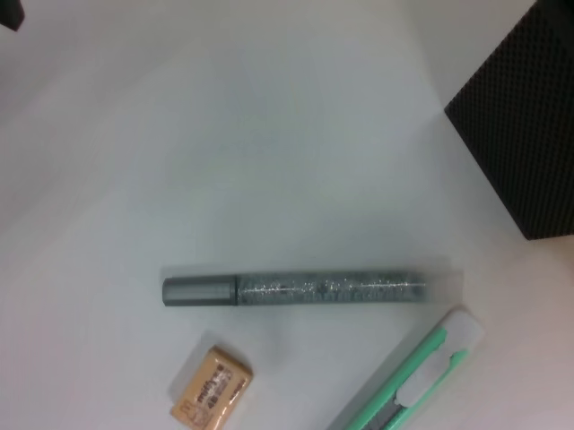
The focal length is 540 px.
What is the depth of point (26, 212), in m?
0.252
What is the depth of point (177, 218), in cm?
25.0
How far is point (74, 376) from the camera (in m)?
0.244
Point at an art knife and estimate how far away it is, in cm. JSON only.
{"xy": [413, 382], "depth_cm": 23.0}
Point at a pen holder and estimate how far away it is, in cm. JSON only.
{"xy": [524, 125], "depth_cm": 19.5}
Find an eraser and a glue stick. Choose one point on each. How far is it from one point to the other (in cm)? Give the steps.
Eraser: at (213, 399), depth ≈ 23.2 cm
Glue stick: at (306, 289), depth ≈ 23.6 cm
Offset in the image plane ≈ 6.0 cm
Depth offset = 23.6 - 23.2 = 0.4 cm
Distance = sqrt(offset in the image plane^2 + depth offset^2) = sqrt(6.0^2 + 0.4^2) = 6.0 cm
